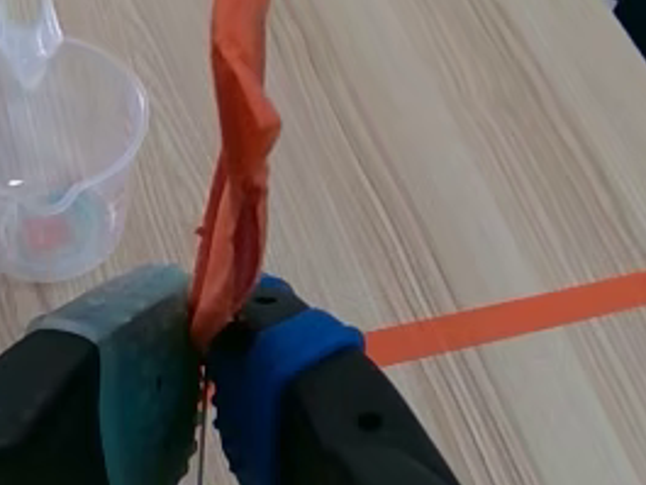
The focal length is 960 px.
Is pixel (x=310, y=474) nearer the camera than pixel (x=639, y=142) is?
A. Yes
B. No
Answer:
A
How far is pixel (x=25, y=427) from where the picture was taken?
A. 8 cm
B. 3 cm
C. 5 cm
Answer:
A
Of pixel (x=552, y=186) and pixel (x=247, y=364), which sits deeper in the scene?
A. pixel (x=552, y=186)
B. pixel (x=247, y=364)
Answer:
A
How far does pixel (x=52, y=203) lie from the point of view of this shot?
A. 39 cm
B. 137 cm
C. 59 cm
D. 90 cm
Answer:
A
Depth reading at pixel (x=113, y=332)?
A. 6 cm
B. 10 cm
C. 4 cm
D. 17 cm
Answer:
B
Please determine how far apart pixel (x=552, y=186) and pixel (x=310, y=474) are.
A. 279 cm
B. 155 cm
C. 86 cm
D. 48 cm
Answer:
D
